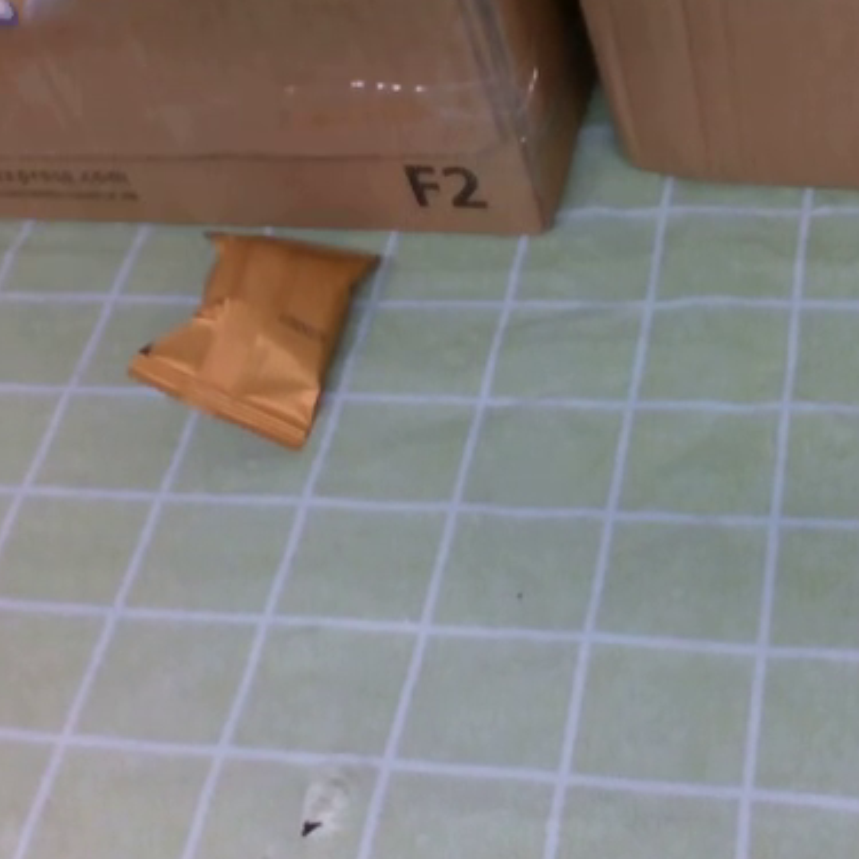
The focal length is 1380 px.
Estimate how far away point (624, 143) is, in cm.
46.9
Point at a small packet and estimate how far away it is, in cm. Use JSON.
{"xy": [246, 363], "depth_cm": 43.8}
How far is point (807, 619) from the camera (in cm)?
37.3
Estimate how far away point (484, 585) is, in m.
0.396
